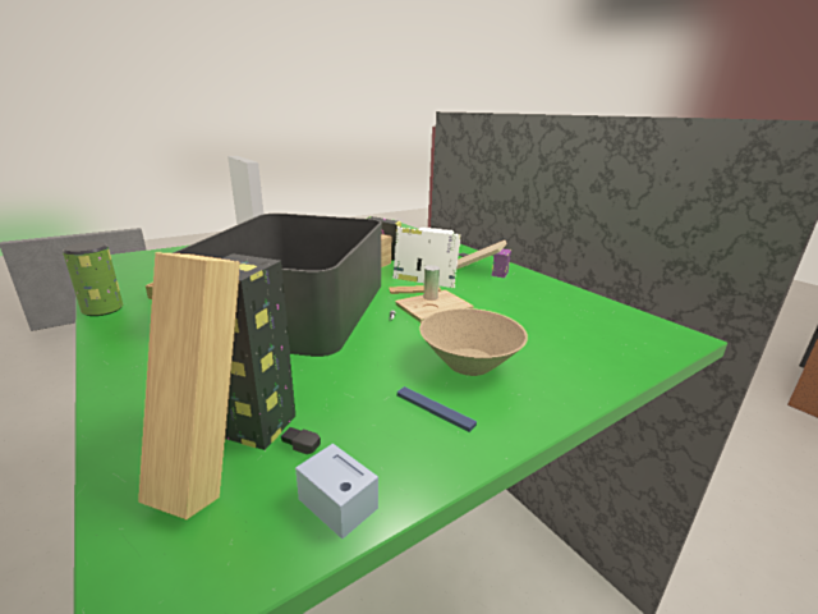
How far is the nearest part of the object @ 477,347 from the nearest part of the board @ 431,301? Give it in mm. 90
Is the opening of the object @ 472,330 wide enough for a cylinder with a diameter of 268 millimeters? nope
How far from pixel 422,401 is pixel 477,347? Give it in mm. 170
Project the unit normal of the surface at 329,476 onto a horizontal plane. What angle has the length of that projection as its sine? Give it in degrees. 0
